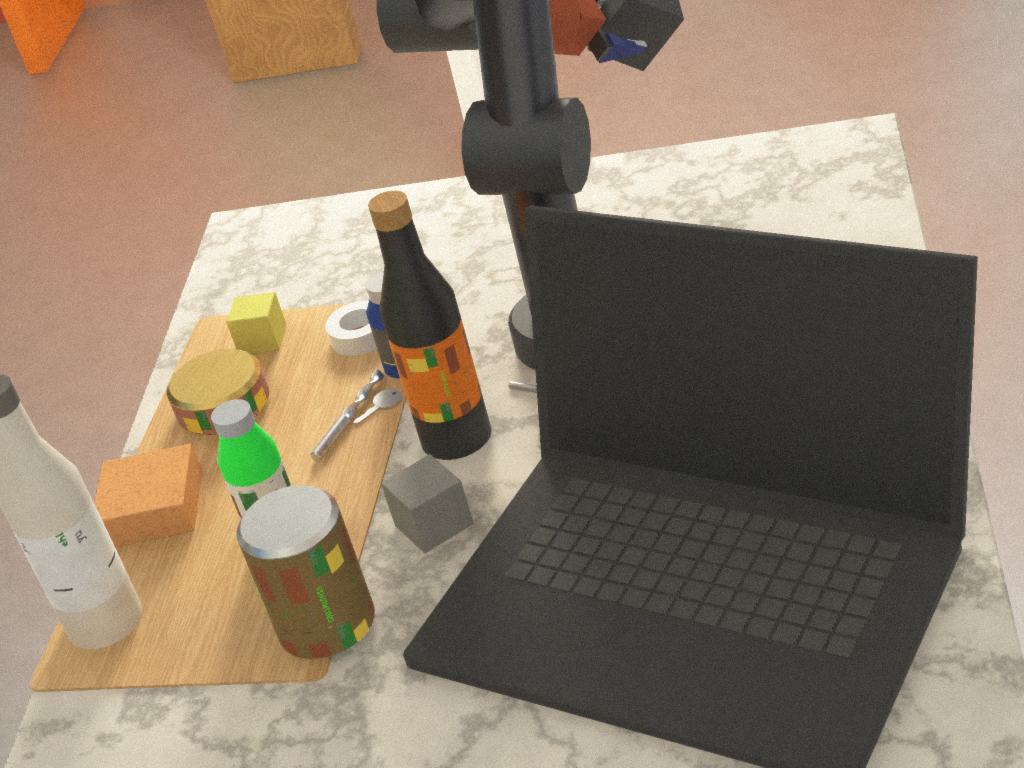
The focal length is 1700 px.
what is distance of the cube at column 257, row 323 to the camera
1.53m
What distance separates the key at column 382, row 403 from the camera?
1.45m
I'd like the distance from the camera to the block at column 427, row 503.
1.28m
